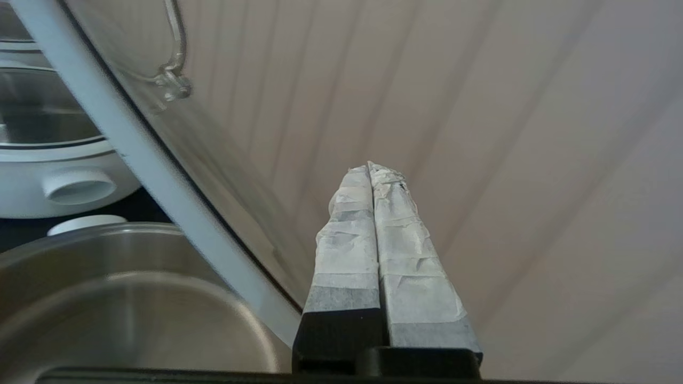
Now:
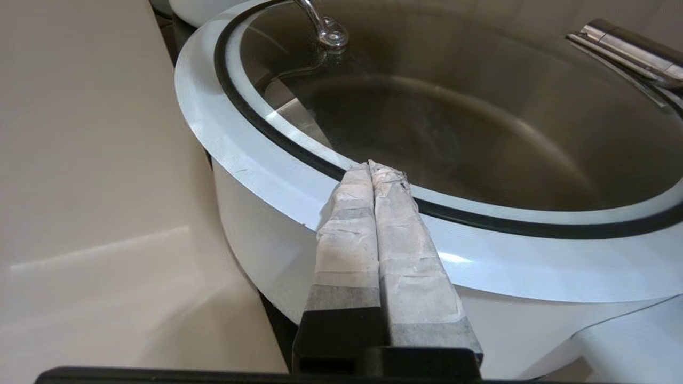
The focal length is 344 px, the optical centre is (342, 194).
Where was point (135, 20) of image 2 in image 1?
out of view
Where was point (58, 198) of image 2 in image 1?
out of view
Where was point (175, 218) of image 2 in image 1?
out of view
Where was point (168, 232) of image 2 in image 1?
out of view
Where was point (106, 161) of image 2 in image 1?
out of view
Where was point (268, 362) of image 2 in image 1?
out of view
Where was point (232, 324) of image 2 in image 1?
out of view
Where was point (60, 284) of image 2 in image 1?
out of view
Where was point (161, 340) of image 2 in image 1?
out of view
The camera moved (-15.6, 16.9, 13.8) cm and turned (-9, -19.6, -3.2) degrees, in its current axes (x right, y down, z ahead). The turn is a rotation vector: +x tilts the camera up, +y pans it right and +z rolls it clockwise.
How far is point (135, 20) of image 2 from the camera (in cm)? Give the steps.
Same point in image 1: out of view, so can't triangulate
Estimated depth ≈ 47.8 cm
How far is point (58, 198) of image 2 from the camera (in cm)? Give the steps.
Same point in image 1: out of view, so can't triangulate
Estimated depth ≈ 24.5 cm
